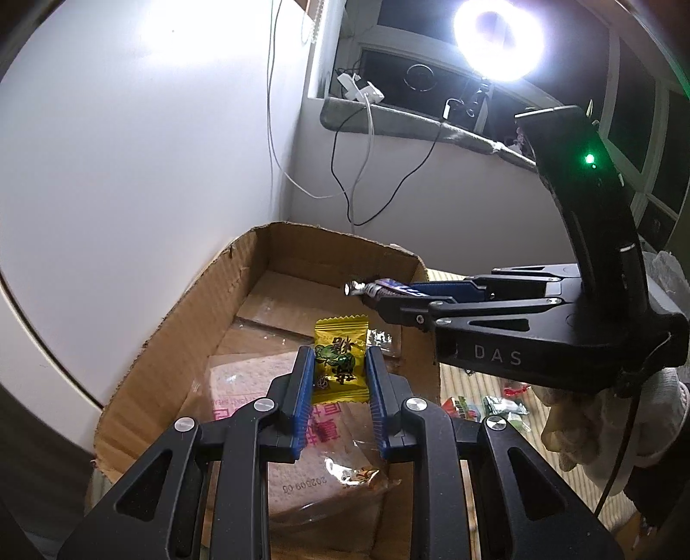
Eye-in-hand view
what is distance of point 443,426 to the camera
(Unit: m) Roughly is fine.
It's roughly 0.07 meters from the lens.
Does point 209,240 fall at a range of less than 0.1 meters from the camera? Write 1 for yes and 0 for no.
0
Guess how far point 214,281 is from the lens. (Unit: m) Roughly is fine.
0.19 meters.
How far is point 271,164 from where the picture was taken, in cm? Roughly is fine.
44 centimeters.
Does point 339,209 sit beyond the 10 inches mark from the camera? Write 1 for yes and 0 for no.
1
